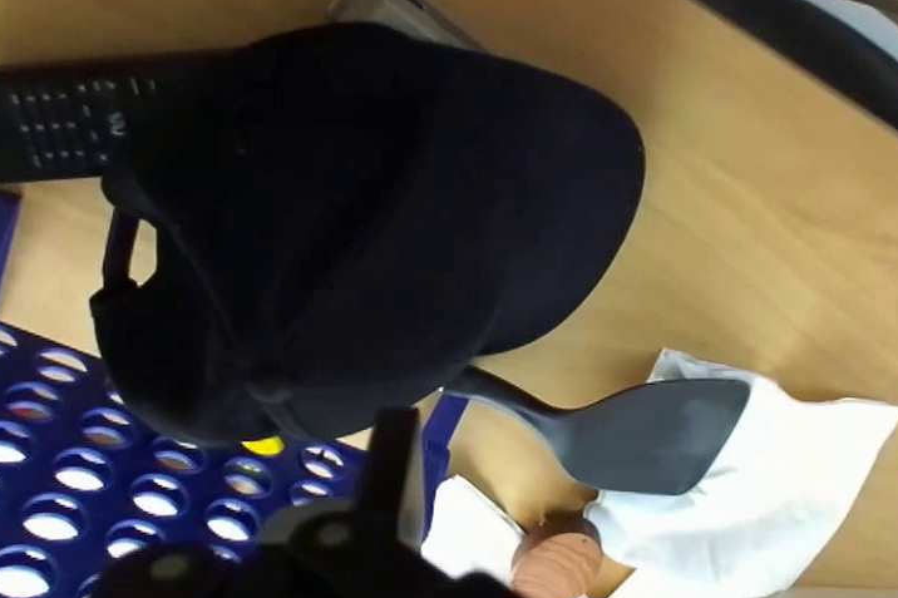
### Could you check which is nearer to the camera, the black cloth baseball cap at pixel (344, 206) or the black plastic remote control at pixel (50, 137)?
black cloth baseball cap

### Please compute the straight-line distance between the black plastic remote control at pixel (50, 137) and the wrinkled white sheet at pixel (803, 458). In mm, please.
459

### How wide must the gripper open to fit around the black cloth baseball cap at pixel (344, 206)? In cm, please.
15.9

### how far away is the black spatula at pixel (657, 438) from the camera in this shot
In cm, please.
54.3

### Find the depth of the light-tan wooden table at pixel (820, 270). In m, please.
0.511

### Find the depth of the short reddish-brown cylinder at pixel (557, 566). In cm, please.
58.2

